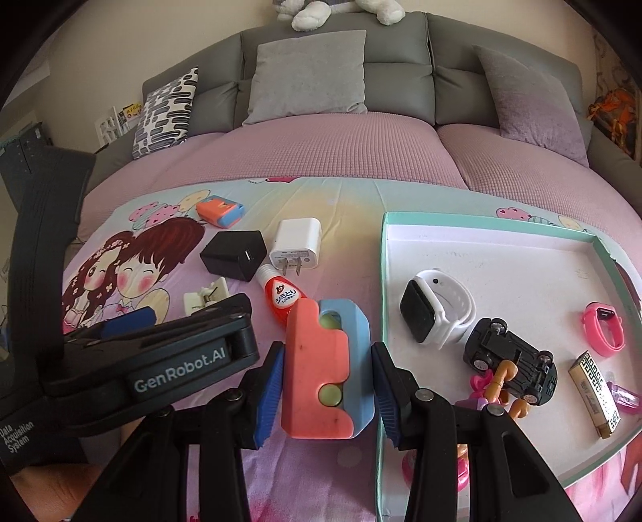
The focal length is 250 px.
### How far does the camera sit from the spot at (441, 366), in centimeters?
14.5

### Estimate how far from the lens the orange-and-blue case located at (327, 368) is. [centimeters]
10.5

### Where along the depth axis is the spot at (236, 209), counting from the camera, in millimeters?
280

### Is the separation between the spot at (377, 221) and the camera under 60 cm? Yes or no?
yes

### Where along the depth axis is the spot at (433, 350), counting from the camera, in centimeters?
15.3

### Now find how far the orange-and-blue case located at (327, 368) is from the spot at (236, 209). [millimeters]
243

